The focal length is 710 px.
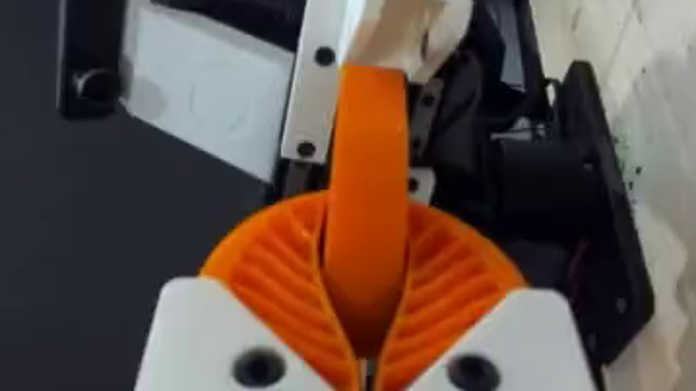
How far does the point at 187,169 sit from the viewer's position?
2.827 metres

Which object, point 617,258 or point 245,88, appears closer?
point 245,88

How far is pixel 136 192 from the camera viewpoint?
8.976 ft

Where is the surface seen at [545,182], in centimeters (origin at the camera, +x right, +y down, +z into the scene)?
(11.5, -0.8, 41.4)

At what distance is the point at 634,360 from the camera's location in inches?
15.03

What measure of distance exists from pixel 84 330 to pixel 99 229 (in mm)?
403

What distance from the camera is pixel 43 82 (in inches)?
117.41

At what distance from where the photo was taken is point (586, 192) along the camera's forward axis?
415 mm

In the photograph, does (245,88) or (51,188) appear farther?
(51,188)

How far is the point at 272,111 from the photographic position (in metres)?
0.307

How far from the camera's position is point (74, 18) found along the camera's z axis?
0.321 m

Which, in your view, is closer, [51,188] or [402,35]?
[402,35]

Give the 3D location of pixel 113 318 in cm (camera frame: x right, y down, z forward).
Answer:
(-79.8, 41.8, 242.5)

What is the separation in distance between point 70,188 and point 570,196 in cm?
258.4

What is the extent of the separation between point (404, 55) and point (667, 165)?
204 millimetres

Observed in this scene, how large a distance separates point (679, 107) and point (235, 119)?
22.6cm

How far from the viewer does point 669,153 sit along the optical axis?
36.9 centimetres
